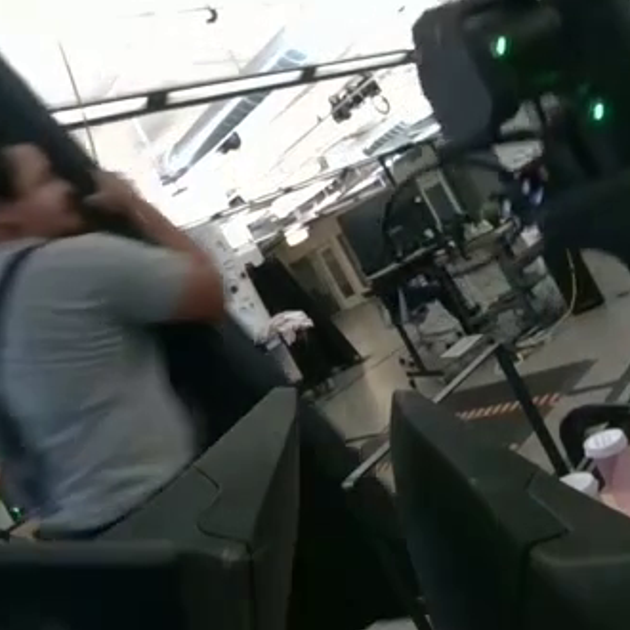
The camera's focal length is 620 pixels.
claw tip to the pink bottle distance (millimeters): 425
